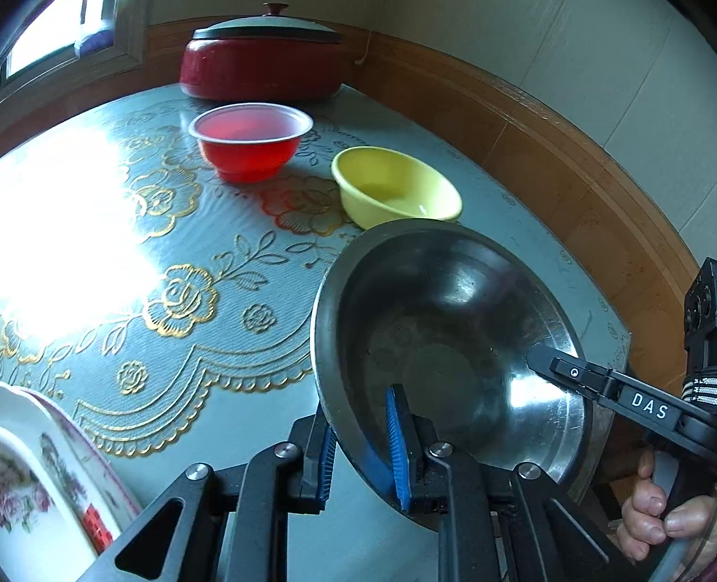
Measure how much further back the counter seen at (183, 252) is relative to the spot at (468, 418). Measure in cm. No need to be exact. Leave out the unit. 3
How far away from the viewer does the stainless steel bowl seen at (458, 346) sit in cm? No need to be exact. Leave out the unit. 18
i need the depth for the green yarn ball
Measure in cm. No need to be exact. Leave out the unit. can't see any green yarn ball
